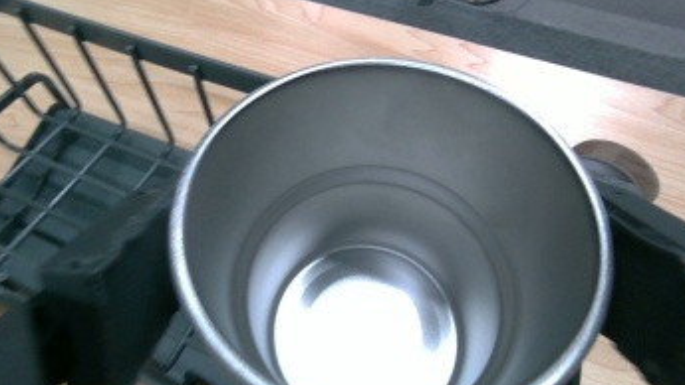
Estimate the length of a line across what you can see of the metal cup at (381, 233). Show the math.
True span ≈ 6.6 cm
Edge pixels: (171, 233), (606, 233)
Apparent span = 606 - 171 = 435 px
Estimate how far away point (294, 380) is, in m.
0.108
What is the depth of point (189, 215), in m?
0.071
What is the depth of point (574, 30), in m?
1.378
